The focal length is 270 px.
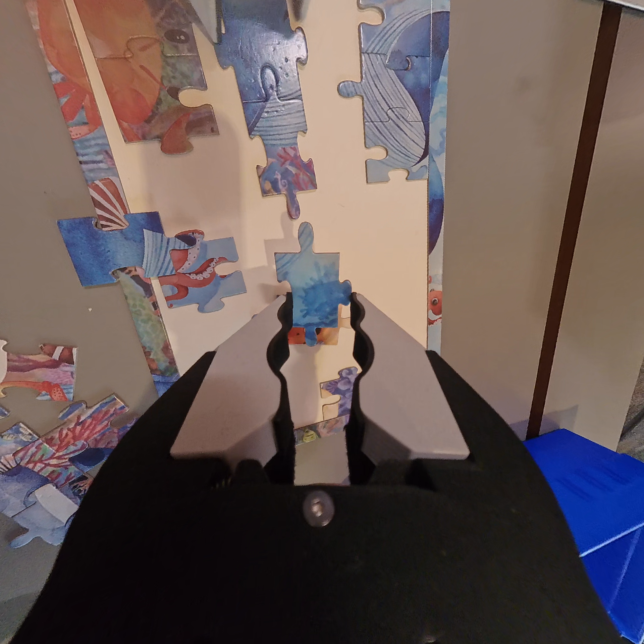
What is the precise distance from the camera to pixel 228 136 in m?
0.149

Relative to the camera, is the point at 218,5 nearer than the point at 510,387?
Yes

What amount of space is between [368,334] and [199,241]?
0.388ft

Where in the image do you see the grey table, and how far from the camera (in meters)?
(42, 296), 0.144 meters

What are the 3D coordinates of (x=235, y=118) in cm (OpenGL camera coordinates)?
(-4.7, 11.2, -14.9)

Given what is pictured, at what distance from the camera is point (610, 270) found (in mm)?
272

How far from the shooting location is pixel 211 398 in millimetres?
75

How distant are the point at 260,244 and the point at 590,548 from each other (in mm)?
304

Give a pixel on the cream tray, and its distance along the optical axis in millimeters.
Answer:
[376, 244], 191 millimeters

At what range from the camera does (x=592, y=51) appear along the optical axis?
201 mm

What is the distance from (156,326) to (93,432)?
0.079 m

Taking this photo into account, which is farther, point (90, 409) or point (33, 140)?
point (90, 409)

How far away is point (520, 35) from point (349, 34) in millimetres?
125

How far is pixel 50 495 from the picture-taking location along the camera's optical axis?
0.170 metres

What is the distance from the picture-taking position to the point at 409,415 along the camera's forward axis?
7.2 cm

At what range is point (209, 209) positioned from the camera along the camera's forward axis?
0.156m

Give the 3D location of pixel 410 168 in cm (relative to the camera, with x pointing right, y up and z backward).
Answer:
(6.0, 10.4, -18.4)

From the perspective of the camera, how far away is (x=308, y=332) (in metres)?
0.166

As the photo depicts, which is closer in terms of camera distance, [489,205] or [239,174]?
[239,174]
